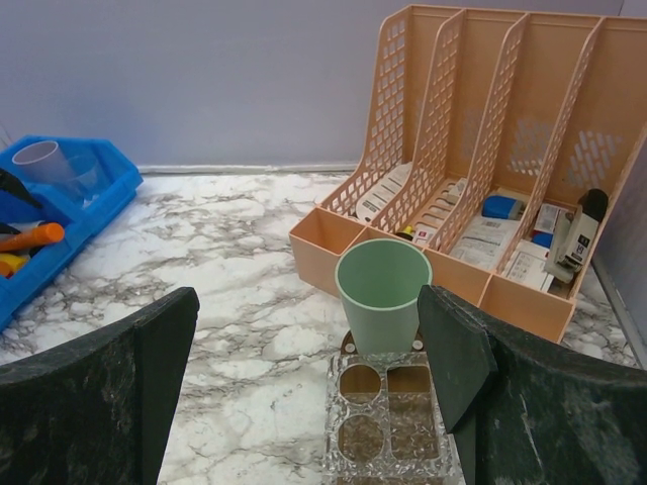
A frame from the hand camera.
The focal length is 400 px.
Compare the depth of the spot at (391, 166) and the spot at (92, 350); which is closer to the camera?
the spot at (92, 350)

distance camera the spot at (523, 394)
roughly 74 millimetres

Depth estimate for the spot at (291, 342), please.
roughly 500 millimetres

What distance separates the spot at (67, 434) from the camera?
roughly 72 millimetres

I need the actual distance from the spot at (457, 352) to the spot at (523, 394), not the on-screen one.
roughly 34 millimetres

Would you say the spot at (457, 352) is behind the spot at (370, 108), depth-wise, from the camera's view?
no

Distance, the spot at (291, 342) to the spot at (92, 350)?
roughly 426 millimetres

